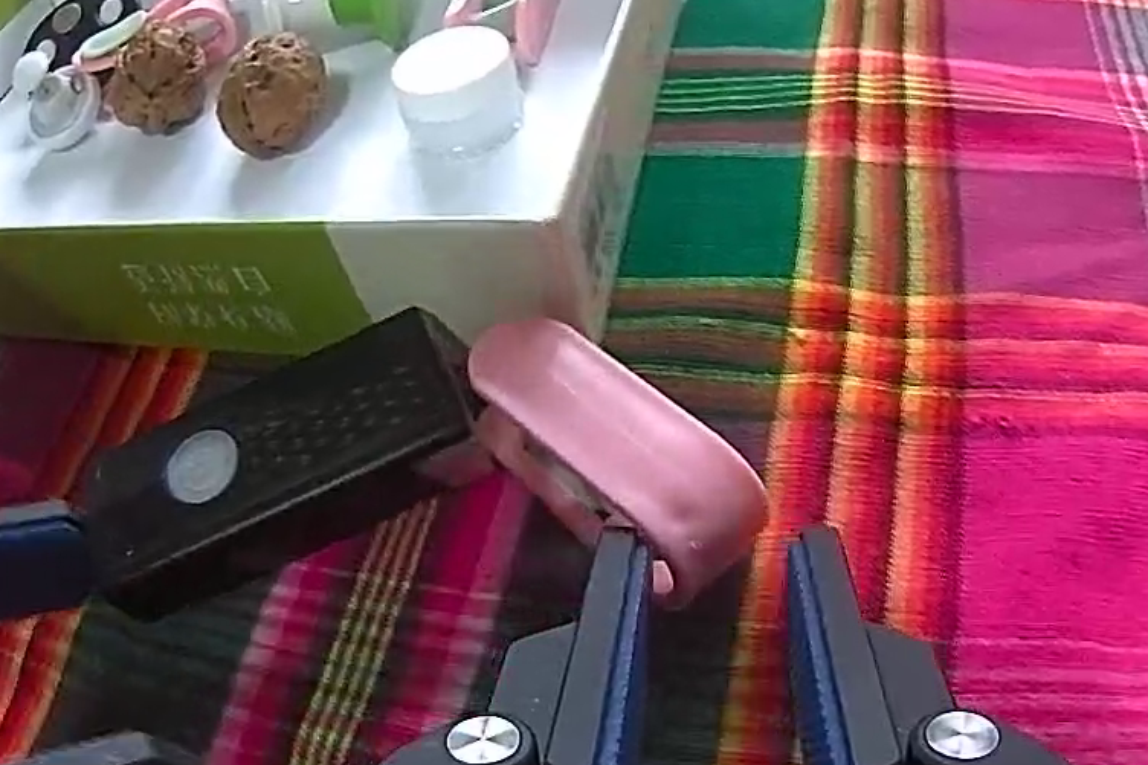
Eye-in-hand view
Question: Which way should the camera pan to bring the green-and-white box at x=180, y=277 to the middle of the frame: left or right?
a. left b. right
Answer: a. left

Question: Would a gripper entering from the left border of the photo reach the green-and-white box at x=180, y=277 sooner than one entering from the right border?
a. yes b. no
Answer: a. yes

